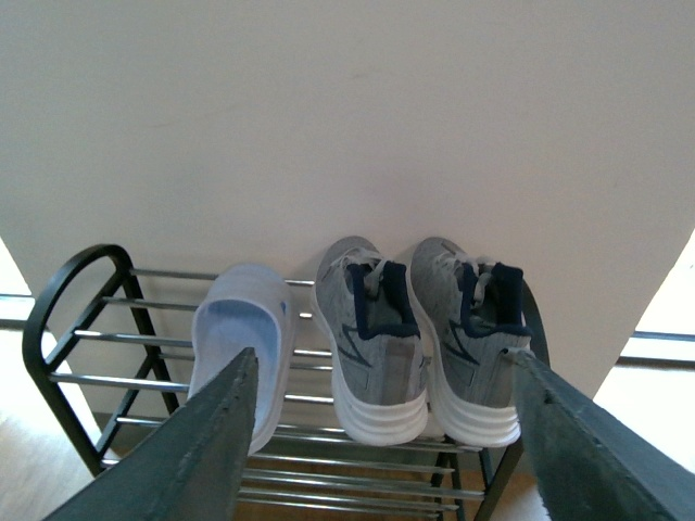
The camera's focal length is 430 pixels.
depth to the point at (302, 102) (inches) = 17.7
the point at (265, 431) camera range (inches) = 13.8
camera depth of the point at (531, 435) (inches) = 3.5
